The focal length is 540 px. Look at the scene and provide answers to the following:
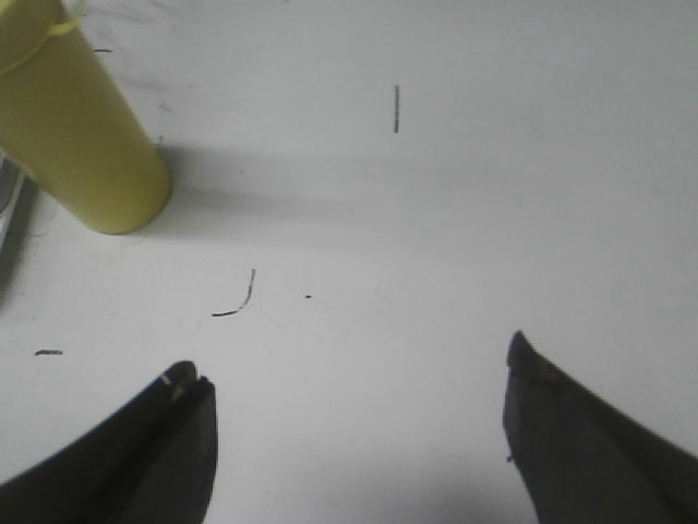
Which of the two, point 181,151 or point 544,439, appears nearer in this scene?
point 544,439

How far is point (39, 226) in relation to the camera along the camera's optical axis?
332 mm

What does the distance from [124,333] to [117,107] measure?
12.7 centimetres

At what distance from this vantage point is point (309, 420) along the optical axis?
29.5 cm

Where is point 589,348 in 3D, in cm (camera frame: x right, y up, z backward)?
(14.1, -5.7, -31.2)

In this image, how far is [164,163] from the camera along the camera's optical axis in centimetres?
33.8

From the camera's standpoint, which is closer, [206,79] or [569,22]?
[206,79]

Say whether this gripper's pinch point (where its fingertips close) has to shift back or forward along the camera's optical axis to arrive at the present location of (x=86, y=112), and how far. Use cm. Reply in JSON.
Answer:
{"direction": "forward", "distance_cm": 12.1}

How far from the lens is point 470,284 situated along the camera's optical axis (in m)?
0.326

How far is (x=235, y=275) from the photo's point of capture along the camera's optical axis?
0.325 meters

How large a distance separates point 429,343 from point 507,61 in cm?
21.5

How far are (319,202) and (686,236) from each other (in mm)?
232

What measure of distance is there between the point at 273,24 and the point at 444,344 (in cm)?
26.0

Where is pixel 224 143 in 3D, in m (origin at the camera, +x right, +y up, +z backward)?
(-0.081, 0.070, -0.358)

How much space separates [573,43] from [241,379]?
33.0cm

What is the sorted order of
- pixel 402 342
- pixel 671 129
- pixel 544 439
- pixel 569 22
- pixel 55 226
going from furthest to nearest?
pixel 569 22, pixel 671 129, pixel 55 226, pixel 402 342, pixel 544 439

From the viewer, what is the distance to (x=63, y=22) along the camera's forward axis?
208mm

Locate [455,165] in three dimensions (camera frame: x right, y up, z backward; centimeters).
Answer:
(7.3, 5.6, -35.7)

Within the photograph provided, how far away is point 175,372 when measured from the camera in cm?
10.4

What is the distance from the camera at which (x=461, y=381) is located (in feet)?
0.999

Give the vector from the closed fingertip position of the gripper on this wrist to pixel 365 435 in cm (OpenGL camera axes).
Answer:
(0.8, -6.9, -17.7)

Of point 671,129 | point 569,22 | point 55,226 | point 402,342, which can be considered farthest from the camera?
point 569,22

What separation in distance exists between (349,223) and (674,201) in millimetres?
210

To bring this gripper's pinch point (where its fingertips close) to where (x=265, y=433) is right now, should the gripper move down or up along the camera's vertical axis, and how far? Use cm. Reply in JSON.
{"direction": "down", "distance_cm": 6.8}

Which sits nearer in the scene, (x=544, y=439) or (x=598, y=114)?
(x=544, y=439)

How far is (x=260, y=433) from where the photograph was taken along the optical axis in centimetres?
29.2

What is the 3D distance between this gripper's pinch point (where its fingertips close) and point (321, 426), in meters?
0.190
